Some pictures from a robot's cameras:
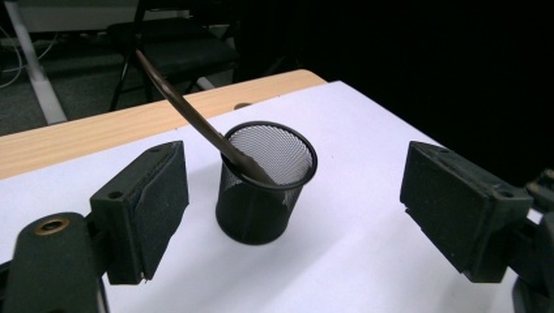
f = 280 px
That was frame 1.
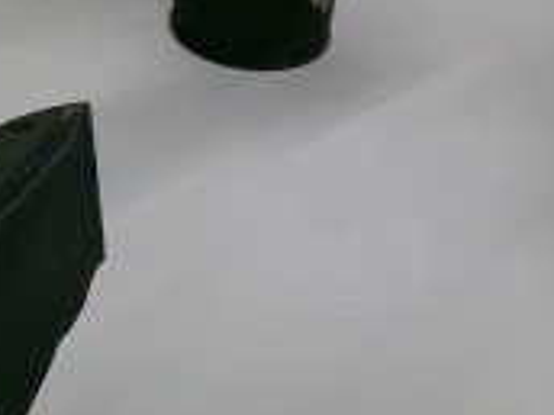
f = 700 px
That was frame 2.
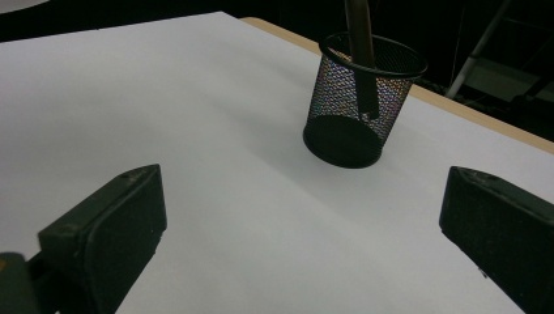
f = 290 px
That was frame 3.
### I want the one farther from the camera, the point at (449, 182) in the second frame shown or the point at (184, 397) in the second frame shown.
the point at (449, 182) in the second frame shown

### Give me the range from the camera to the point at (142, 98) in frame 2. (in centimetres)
30.5 centimeters

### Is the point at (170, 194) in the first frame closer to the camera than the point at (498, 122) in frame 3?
yep

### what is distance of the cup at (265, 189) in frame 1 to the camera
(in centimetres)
22.9 centimeters

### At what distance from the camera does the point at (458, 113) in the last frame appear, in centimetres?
41.4 centimeters

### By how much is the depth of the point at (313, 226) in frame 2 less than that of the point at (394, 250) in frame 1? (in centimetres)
6.9 centimeters

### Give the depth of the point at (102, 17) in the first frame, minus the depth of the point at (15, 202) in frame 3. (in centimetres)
115.8 centimeters

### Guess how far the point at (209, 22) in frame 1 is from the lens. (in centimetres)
205.4 centimeters

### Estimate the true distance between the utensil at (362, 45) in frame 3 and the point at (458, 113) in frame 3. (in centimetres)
26.8 centimeters

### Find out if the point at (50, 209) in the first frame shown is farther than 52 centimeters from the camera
nope

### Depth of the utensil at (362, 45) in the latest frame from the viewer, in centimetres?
23.3 centimeters

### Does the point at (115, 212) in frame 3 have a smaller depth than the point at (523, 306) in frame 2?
yep

